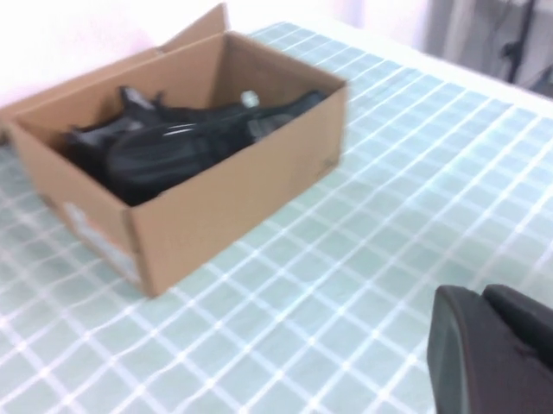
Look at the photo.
(1) What depth would a depth sensor at the camera report for the box near [234, 198]?
A) 53 cm
B) 27 cm
Solution: A
(2) What depth would a depth sensor at the camera report for the shoes near [174, 147]?
A) 105 cm
B) 57 cm
Solution: B
(3) What depth would a depth sensor at the camera report for pixel [43, 296]?
A) 238 cm
B) 52 cm
C) 509 cm
D) 111 cm
Solution: B
(4) What depth would a depth sensor at the camera report for pixel [78, 332]?
A) 170 cm
B) 49 cm
C) 91 cm
Solution: B
(5) What depth would a depth sensor at the camera report for pixel [357, 142]?
A) 33 cm
B) 69 cm
Solution: B
